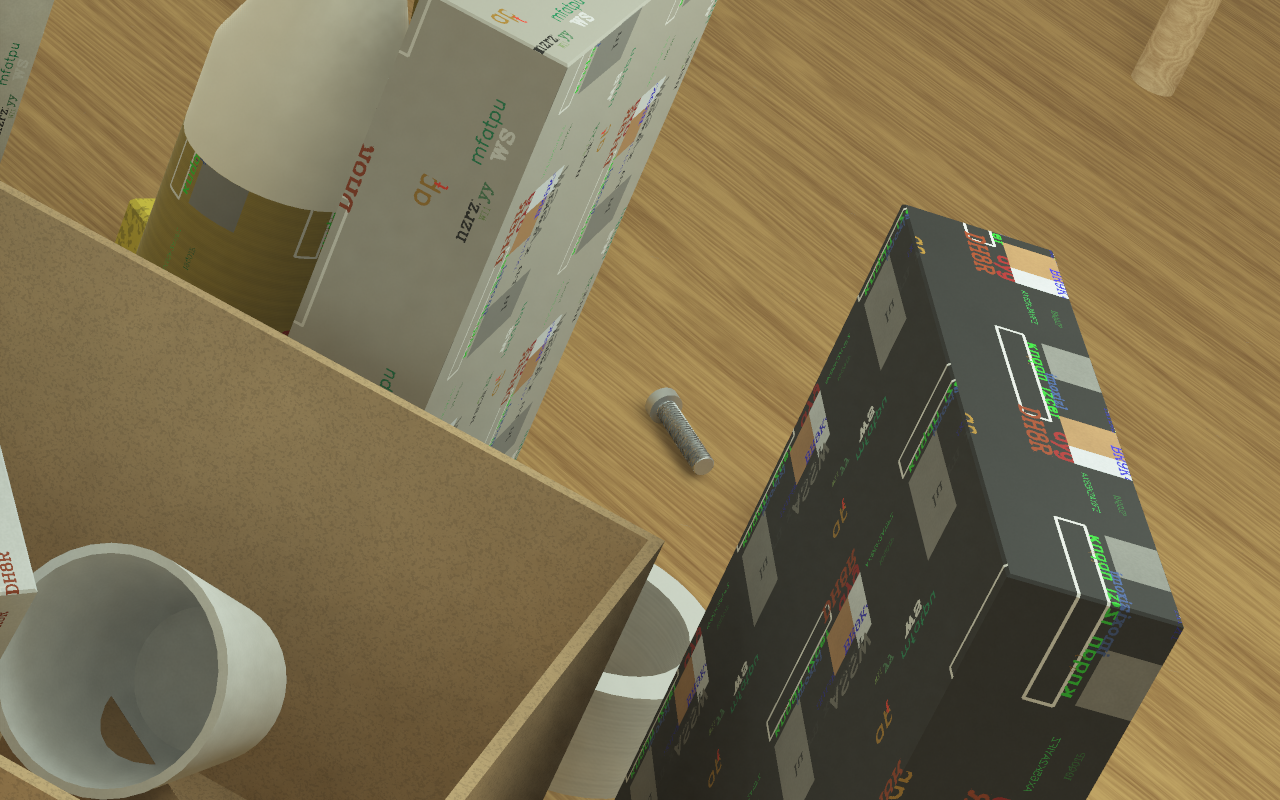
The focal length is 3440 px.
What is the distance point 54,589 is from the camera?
1.027 m

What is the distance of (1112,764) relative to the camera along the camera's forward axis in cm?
141.8

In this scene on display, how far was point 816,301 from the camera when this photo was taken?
1.669 metres

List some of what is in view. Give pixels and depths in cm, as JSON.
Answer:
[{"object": "cup", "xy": [139, 661], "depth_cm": 109.1}]

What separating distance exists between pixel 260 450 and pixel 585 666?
14.2 cm

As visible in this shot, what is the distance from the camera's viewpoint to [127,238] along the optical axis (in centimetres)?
142.3

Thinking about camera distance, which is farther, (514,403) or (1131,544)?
(514,403)

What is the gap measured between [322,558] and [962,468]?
273 millimetres

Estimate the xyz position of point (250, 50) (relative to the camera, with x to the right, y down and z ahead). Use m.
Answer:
(-0.137, -0.123, 1.213)

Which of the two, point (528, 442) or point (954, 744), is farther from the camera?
point (528, 442)

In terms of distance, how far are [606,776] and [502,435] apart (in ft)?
0.447

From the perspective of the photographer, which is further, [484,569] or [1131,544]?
[484,569]

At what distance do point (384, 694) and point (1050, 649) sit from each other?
1.019 feet

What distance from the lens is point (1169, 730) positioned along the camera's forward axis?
1458 millimetres

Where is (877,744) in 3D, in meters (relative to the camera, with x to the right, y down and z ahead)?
(0.065, 0.095, 0.947)

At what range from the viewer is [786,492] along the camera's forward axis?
1.088m

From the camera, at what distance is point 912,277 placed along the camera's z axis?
103.0cm

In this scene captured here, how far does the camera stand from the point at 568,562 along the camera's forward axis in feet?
3.621
